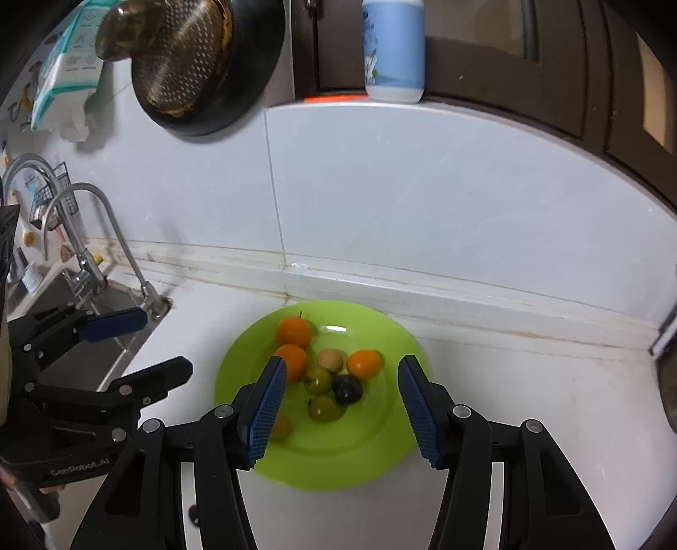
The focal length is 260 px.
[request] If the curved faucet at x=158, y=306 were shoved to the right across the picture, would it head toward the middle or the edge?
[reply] the middle
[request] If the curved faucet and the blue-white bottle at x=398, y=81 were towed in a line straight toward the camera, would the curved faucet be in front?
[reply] no
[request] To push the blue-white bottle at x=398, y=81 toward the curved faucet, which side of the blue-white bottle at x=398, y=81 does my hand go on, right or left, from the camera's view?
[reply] right
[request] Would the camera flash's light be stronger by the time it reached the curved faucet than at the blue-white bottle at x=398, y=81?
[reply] no
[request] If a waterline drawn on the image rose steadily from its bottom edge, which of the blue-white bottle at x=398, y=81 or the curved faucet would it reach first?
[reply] the curved faucet
